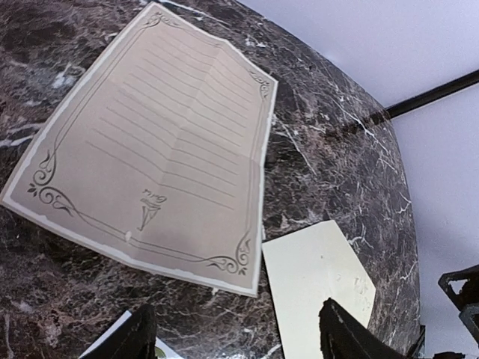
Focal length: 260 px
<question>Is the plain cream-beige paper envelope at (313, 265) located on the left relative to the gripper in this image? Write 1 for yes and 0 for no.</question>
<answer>0</answer>
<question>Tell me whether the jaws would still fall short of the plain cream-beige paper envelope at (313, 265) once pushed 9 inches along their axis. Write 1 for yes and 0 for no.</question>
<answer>0</answer>
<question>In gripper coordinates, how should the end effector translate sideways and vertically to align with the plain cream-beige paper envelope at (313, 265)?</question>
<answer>3.5 inches right, 4.5 inches down</answer>
